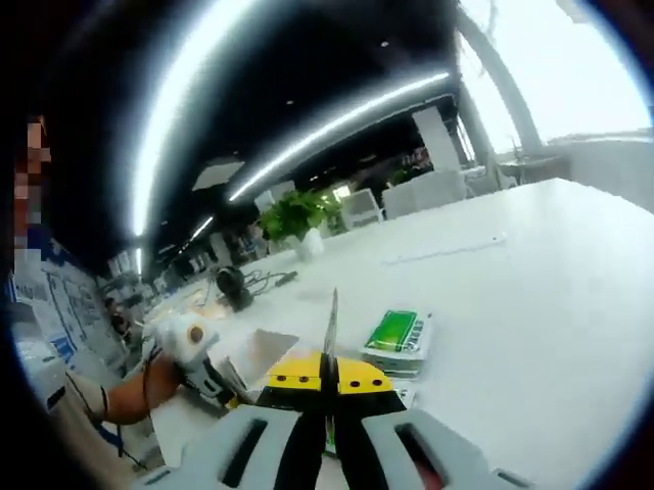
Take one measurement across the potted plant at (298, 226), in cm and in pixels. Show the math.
Physical size ≈ 24.6 cm
Edge pixels: (282, 241), (324, 204)
Size in pixels = √((324 − 282)² + (241 − 204)²) = 56 px
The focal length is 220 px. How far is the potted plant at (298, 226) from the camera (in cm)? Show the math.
Depth = focal length × physical size ÷ size in pixels = 220 × 24.6 ÷ 56 = 96.6 cm
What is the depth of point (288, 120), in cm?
297.4
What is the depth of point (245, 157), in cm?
346.5
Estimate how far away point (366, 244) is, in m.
0.80
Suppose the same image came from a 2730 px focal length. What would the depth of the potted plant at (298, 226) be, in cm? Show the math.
Depth = focal length × physical size ÷ size in pixels = 2730 × 24.6 ÷ 56 = 1199.2 cm
